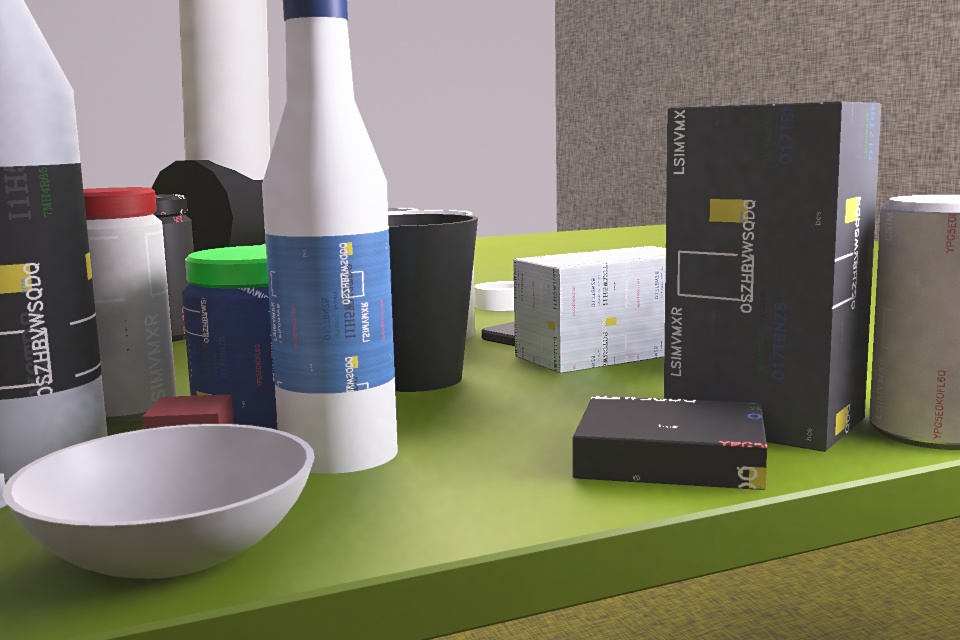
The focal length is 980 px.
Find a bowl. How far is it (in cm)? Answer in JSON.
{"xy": [159, 490], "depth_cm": 42.4}
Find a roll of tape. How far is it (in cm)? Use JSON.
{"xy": [495, 296], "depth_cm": 88.8}
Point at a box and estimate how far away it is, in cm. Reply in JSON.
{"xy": [590, 308], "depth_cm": 65.8}
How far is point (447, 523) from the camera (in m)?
0.409
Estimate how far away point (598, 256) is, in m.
0.695
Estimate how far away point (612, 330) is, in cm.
67.0
